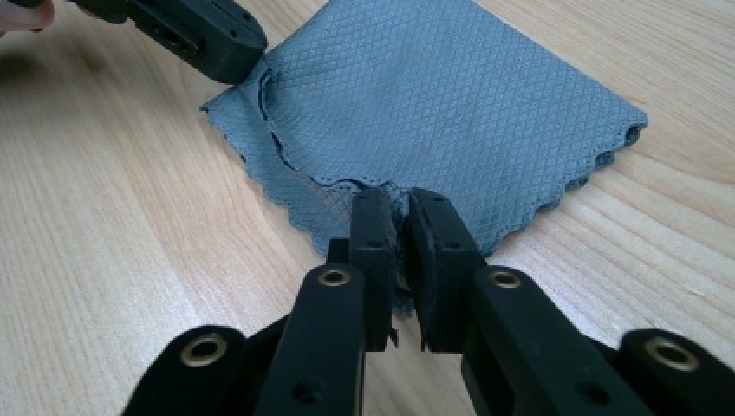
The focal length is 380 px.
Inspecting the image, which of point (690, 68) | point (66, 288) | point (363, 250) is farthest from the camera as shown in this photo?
point (690, 68)

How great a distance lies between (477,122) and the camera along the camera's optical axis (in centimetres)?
12.8

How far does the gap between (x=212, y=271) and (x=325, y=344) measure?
3.42 inches

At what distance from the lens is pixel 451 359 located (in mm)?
108

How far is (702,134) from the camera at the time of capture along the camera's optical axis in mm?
137

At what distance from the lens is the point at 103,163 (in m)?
0.154

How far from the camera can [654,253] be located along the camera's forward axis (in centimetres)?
11.7

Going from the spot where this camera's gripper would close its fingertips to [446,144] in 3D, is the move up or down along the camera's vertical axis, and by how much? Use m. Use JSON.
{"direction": "up", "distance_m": 0.028}

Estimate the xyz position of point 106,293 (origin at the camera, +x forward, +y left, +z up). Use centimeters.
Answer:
(12.6, 8.8, -2.9)

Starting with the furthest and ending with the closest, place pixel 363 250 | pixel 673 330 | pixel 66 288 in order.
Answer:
pixel 66 288 → pixel 673 330 → pixel 363 250

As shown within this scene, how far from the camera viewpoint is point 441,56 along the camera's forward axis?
0.481ft

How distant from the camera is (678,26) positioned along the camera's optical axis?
164 mm

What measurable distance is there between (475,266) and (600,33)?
0.504 feet

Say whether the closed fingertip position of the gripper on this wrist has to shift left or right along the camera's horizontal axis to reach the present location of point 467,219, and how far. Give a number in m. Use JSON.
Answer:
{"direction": "right", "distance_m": 0.021}

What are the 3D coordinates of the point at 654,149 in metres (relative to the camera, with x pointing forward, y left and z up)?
(0.135, -0.104, 0.021)

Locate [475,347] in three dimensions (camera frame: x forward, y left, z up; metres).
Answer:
(0.071, -0.020, -0.026)

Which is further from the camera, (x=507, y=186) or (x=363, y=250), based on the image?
(x=507, y=186)

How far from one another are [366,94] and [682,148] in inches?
4.57

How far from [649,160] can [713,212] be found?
2.5 centimetres

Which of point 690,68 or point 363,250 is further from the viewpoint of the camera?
point 690,68

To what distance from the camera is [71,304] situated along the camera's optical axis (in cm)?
12.6

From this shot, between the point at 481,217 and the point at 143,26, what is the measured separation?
12.9 cm

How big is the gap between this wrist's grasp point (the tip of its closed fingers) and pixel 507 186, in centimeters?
3.6

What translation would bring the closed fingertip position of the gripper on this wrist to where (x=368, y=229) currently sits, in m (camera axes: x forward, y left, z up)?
(-0.033, 0.009, 0.002)

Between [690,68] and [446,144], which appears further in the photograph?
[690,68]

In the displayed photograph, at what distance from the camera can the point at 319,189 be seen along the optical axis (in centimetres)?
11.8

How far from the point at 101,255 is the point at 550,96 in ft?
0.553
